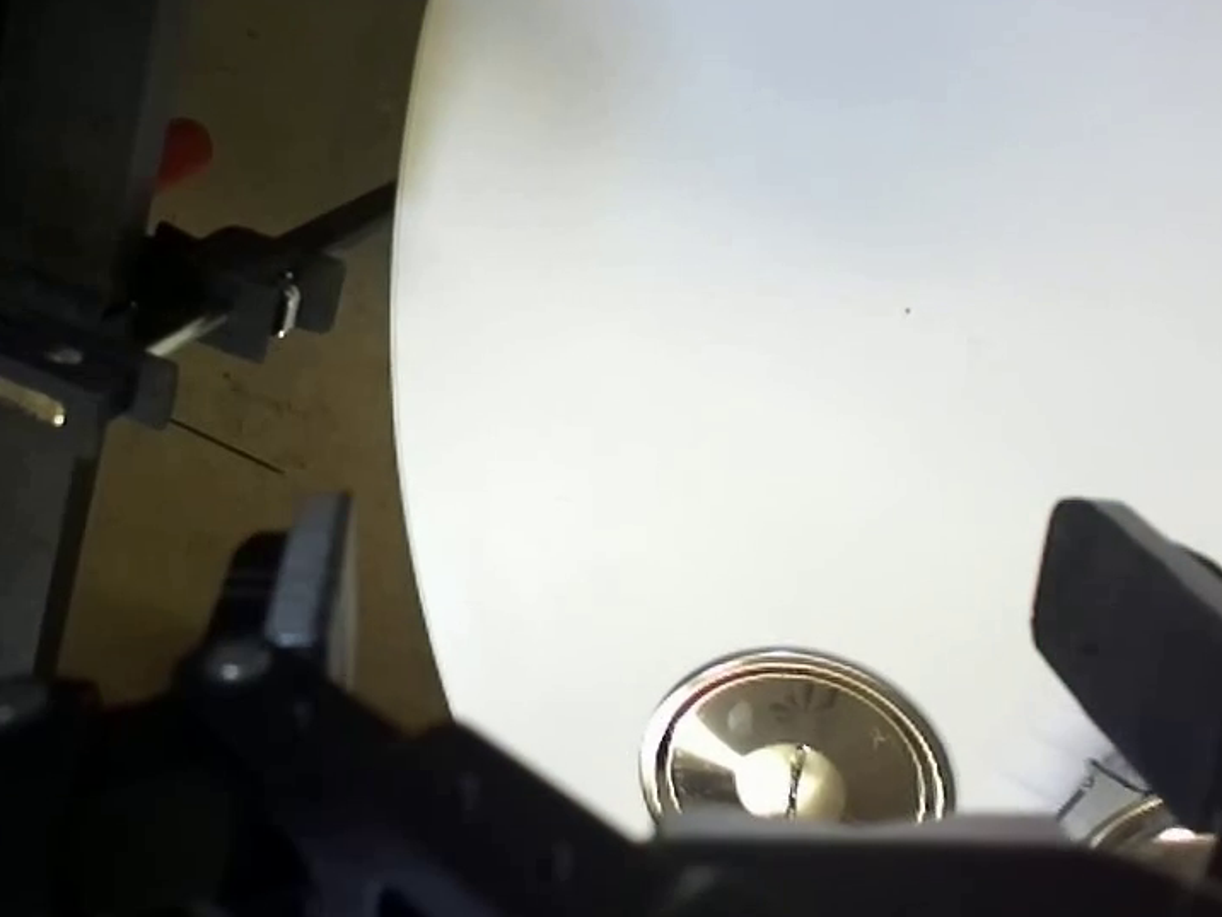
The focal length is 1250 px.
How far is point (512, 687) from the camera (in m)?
0.45
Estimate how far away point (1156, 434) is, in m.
0.35
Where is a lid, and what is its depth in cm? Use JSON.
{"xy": [849, 716], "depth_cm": 41.2}
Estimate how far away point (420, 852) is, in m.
0.09
